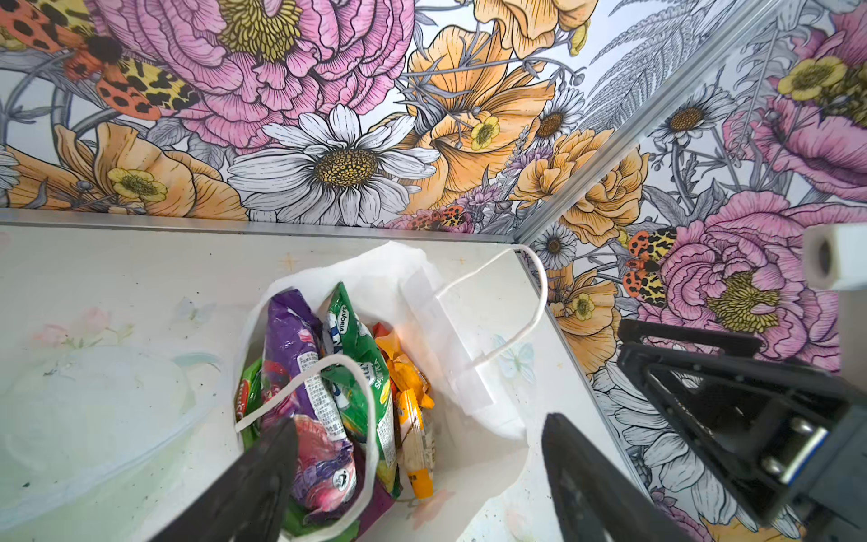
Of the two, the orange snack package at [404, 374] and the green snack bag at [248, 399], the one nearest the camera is the green snack bag.
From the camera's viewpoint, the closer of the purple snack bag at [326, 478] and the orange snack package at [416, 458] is the purple snack bag.
